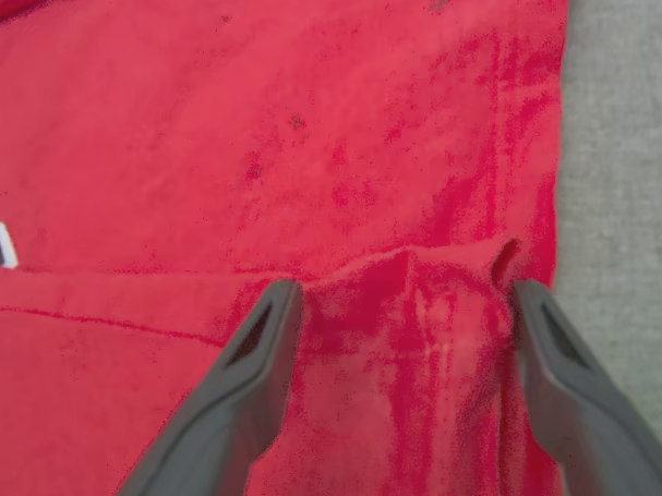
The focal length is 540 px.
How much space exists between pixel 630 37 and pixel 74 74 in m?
0.18

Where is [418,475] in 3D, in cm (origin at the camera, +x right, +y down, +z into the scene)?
(1.7, 4.4, 10.0)

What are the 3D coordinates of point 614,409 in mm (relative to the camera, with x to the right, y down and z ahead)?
(40, 23, 70)

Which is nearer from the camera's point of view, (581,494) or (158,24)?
(581,494)

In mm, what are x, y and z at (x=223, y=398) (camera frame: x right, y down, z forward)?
(-16, 22, 80)

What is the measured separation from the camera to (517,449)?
0.325 ft

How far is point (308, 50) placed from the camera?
0.17 m

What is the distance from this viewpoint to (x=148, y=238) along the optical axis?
0.490ft

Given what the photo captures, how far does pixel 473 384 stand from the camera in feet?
0.34

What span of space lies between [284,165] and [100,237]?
2.12 inches

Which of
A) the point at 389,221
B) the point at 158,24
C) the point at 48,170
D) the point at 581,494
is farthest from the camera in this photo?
the point at 158,24

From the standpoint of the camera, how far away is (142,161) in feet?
0.54

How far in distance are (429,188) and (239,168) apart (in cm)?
5.4

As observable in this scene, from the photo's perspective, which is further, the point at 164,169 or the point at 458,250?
the point at 164,169

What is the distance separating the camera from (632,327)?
10.5cm

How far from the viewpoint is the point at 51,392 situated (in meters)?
0.13

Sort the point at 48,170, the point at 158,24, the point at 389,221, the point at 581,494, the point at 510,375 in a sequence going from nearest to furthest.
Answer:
the point at 581,494 < the point at 510,375 < the point at 389,221 < the point at 48,170 < the point at 158,24

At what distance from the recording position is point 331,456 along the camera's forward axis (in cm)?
10.8

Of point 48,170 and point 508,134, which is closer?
point 508,134

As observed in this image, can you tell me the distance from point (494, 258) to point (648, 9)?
0.10m

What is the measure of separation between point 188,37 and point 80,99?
4.1 centimetres

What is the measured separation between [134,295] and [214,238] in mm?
24

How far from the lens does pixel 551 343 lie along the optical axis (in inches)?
3.27
